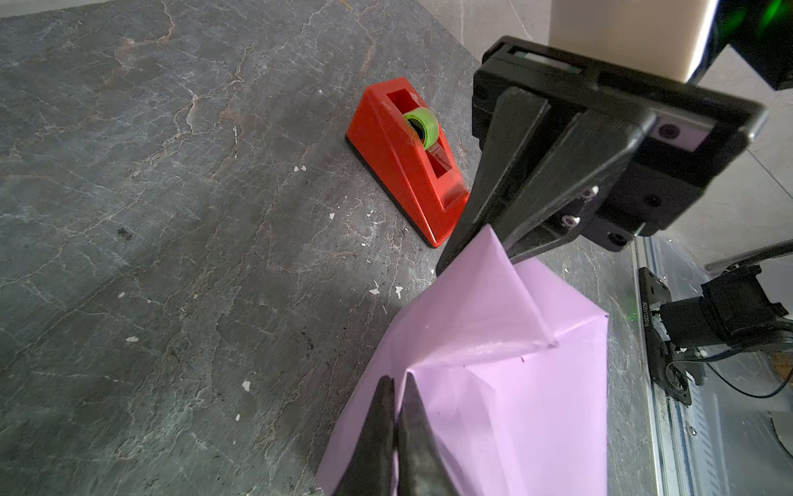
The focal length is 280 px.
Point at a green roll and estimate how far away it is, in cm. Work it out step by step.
Position in the image: (419, 118)
Opposite edges: (415, 109), (435, 142)
Size in pixels = sqrt((435 - 415)^2 + (142 - 109)^2) = 39 px
True size: about 3.4 cm
Distance = focal length * true size / size in pixels = 280 * 3.4 / 39 = 24.4 cm
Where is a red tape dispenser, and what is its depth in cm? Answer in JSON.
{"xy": [395, 133], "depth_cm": 25.7}
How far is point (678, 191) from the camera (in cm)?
10.5
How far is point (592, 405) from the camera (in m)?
0.11
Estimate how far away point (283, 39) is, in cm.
32.4
